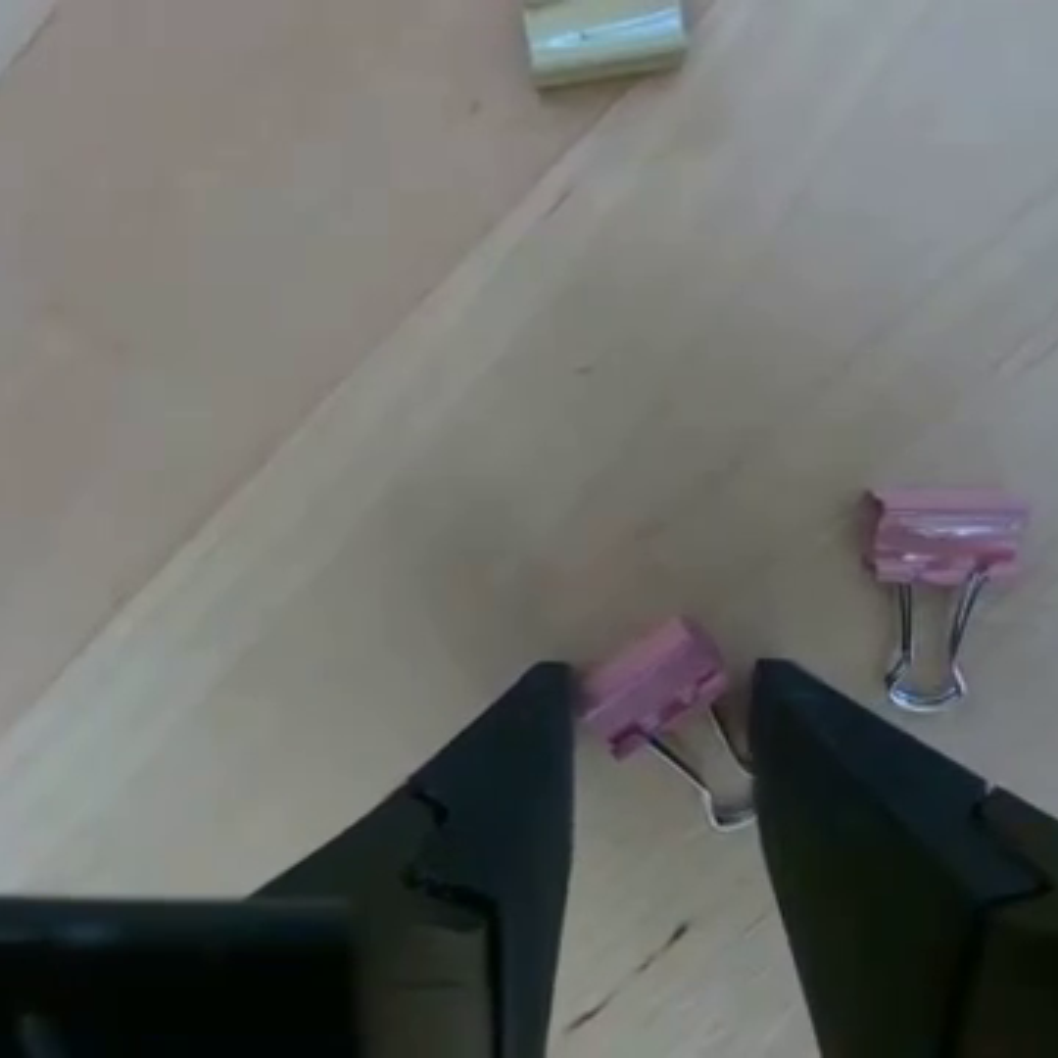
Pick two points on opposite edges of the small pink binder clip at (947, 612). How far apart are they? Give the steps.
Physical span ≈ 2.2 cm
Edge pixels: (947, 489), (947, 706)
Apparent span = 706 - 489 = 217 px
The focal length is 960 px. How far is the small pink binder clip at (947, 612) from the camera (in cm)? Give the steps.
Distance from the camera = focal length × physical span / apparent span = 960 × 2.2 / 217 = 9.7 cm
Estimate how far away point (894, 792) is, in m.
0.072
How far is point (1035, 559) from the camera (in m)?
0.093
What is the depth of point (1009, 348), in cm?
8.9
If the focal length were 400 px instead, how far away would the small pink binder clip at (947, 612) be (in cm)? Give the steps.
Distance from the camera = focal length × physical span / apparent span = 400 × 2.2 / 217 = 4.1 cm
